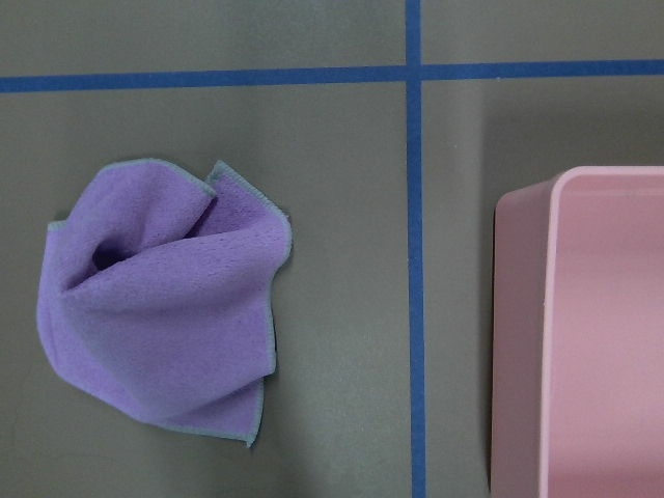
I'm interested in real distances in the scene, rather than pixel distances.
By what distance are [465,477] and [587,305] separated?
0.149 m

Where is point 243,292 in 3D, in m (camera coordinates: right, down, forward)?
(-0.059, 0.029, 0.316)

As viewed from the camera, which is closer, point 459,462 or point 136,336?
point 136,336

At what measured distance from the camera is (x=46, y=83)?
317 mm

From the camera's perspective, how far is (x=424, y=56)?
1.044 ft

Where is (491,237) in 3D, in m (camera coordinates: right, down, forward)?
(0.108, -0.007, 0.329)

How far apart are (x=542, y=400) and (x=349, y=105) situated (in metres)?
0.211

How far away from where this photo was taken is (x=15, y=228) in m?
0.326

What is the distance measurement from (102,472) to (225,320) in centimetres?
14.8

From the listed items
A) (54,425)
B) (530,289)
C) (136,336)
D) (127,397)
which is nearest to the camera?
(530,289)

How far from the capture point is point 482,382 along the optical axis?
337mm

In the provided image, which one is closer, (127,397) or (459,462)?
(127,397)

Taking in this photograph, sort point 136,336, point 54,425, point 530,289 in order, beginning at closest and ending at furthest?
point 530,289, point 136,336, point 54,425

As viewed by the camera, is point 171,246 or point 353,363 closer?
point 171,246

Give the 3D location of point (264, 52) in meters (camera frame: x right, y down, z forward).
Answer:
(-0.046, -0.129, 0.317)

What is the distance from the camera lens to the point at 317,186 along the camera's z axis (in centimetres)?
32.6

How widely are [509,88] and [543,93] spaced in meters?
0.023

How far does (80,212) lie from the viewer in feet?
0.987

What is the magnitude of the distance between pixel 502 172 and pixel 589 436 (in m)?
0.196

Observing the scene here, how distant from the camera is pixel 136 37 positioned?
1.033 ft

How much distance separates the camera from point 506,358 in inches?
11.76

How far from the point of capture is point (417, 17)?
316mm

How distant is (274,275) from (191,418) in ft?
0.374
